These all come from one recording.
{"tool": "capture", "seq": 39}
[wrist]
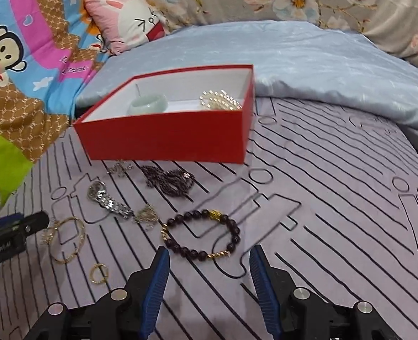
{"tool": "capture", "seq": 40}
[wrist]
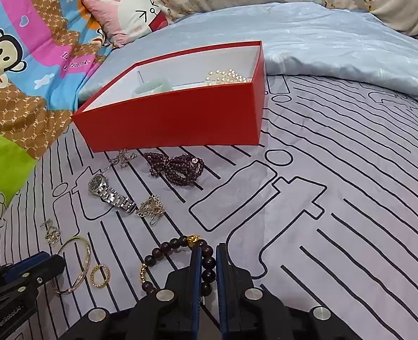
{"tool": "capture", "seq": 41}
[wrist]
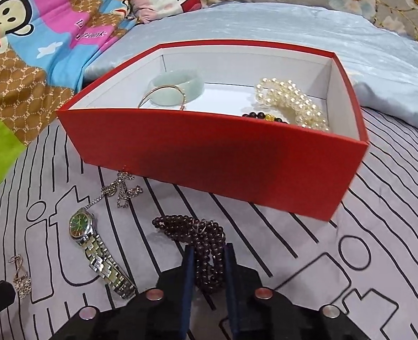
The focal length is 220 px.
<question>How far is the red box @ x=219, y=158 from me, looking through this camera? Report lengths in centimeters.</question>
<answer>That's 12.6 cm.</answer>
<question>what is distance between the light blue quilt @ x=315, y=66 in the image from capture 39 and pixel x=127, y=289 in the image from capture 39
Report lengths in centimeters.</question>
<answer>That's roughly 52.1 cm.</answer>
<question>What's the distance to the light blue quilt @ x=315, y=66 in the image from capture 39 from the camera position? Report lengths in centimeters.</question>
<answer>Its depth is about 41.6 cm.</answer>
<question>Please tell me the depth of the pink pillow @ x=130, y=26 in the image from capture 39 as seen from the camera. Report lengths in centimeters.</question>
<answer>Close to 79.0 cm.</answer>
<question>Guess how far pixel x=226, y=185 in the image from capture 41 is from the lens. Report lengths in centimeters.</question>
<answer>I'd say 14.1 cm.</answer>
